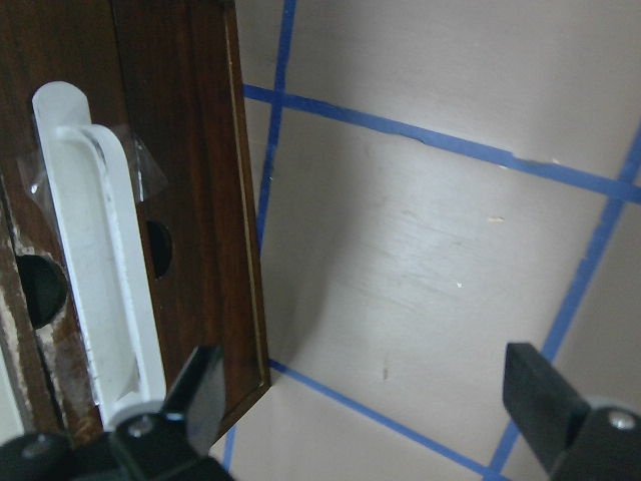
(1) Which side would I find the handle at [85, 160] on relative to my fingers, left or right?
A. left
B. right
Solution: A
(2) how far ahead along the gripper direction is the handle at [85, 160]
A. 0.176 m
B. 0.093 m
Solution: B
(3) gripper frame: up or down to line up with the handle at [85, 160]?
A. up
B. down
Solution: A
